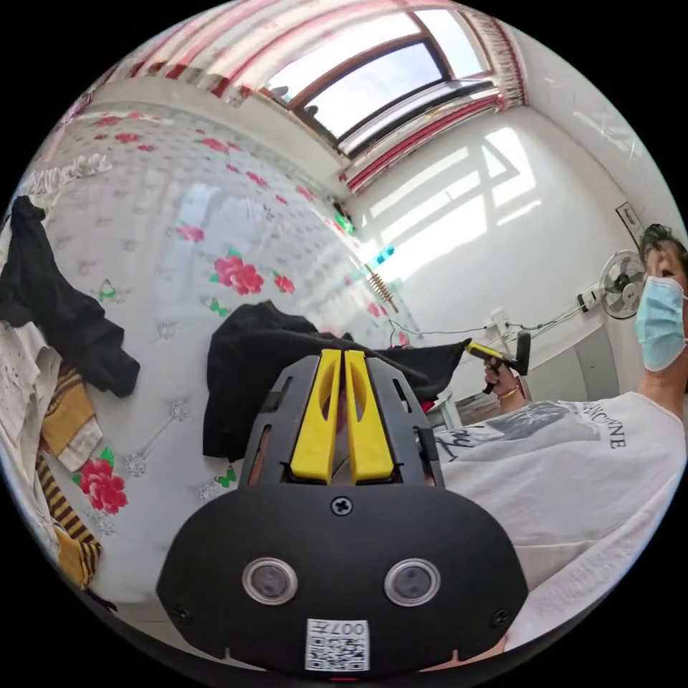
I need to know which of point <438, 191> and point <185, 461> is farther from the camera. point <438, 191>
what is distance of point <438, 337> to the camera roughly 1.49 m
Checking: how far is point <313, 430> from point <185, 461>? roughly 0.31 m
What is the depth value of point <440, 236>? roughly 1.37 m
please estimate depth for point <440, 420> roughly 1.52 m
